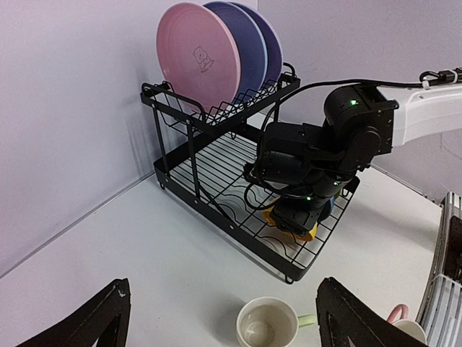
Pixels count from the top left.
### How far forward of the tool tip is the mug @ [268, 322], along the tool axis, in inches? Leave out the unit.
6

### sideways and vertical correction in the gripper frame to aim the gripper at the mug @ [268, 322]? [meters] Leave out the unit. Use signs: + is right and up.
[0.07, -0.28]

